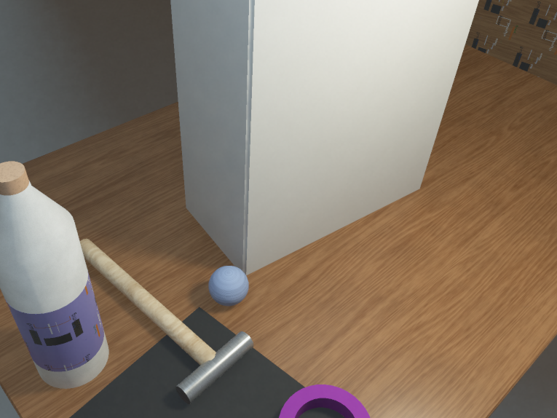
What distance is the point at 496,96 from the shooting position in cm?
125.8

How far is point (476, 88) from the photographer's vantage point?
4.198 ft

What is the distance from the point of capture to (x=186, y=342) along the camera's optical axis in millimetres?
708

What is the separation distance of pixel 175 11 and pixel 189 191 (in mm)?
297

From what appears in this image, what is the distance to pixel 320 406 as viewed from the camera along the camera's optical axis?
0.68 meters

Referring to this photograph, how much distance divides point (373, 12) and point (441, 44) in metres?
0.17

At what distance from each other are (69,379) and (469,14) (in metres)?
0.72

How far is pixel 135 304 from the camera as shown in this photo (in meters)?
0.76

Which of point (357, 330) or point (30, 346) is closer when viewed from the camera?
point (30, 346)

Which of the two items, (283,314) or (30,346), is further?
(283,314)

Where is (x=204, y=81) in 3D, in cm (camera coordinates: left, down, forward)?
(9.4, -16.1, 68.9)

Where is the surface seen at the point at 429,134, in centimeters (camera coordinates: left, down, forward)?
(-25.0, -12.3, 90.4)

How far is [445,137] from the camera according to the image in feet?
3.69

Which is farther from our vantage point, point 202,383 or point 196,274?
point 196,274

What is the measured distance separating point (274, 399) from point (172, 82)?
236.3 centimetres

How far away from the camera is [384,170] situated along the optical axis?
2.909 ft

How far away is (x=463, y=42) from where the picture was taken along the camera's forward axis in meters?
0.80
